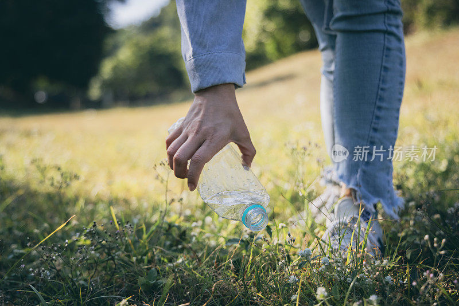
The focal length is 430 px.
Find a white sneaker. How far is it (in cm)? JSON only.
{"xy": [352, 229], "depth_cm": 78.8}
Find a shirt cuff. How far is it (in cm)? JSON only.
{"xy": [216, 70], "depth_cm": 70.3}
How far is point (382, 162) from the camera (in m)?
0.822
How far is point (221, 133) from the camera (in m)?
0.683
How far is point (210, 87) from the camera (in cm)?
70.9
